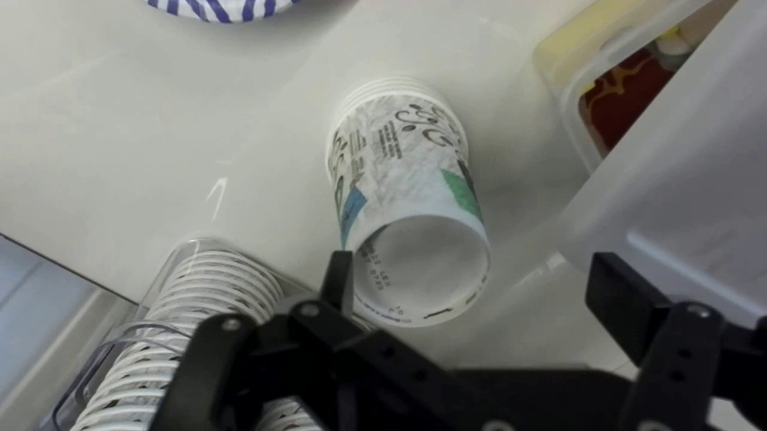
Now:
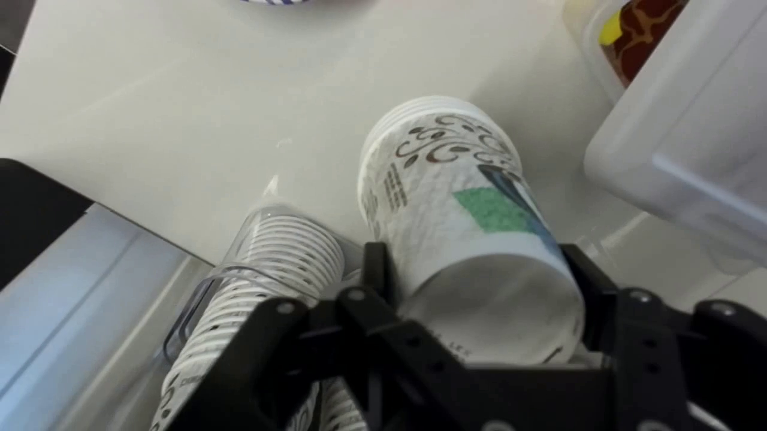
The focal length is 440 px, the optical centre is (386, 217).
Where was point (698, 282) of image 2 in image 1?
hidden
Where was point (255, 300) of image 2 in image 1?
[169, 365]
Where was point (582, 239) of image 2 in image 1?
[539, 286]
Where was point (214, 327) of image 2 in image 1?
[113, 402]
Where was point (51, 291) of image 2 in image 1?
out of view
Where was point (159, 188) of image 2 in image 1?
[66, 213]
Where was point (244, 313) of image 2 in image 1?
[154, 382]
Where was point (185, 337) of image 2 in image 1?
[83, 401]
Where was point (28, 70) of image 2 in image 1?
out of view
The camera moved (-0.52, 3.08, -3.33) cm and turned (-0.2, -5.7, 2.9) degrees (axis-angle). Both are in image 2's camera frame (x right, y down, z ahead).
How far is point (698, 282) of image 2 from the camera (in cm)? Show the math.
Match in image 1: hidden, so can't triangulate
Depth by eye ≈ 42.7 cm
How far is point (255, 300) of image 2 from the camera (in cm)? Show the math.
Match in image 1: (169, 365)
Lens distortion: small
With the camera's turn undone = (169, 365) rotated by (0.2, 5.7, -2.9) degrees = (228, 366)
Parallax in y = 366 − 300 = 66 px
Pixels from centre = 366 − 217 = 149 px
Depth = (focal length × move down − pixels from centre × move ahead) / parallax = (440 × 3.08 − 149 × (-3.33)) / 66 = (1355.2 − (-496.17)) / 66 = 1851.37 / 66 = 28.1 cm
